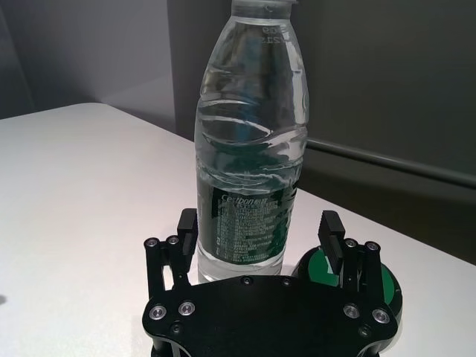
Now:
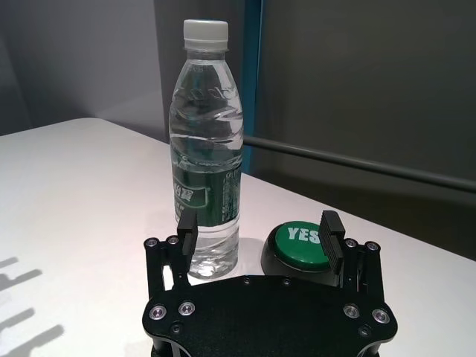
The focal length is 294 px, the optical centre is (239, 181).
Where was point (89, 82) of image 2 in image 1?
[93, 63]
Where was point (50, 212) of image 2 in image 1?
[38, 213]
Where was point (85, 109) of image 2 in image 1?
[89, 93]
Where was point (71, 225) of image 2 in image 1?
[61, 231]
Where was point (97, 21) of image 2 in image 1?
out of view
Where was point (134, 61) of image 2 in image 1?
[142, 39]
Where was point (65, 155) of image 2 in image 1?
[62, 144]
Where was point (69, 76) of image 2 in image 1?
[72, 55]
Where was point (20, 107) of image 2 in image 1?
[22, 89]
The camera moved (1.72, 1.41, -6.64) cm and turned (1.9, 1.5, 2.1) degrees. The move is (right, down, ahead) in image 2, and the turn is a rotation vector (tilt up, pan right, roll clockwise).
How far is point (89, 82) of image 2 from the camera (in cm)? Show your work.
In image 1: (93, 63)
Lens distortion: small
Without the rotation = (93, 63) rotated by (-1.9, -1.5, -2.1) degrees = (81, 78)
Disparity in x = 81 - 89 = -8 px, too small to triangulate
Estimated depth ~ 70.2 cm
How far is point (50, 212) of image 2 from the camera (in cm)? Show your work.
In image 1: (38, 213)
Lens distortion: small
Without the rotation = (38, 213) rotated by (-1.9, -1.5, -2.1) degrees = (27, 231)
Disparity in x = 27 - 50 = -23 px
Pixels from centre = 27 - 239 = -212 px
Depth = (focal length * move right - pixels from centre * move ahead) / disparity = (294 * 1.72 - (-212) * (-6.64)) / (-23) = (505.68 - 1407.68) / (-23) = -902 / (-23) = 39.2 cm
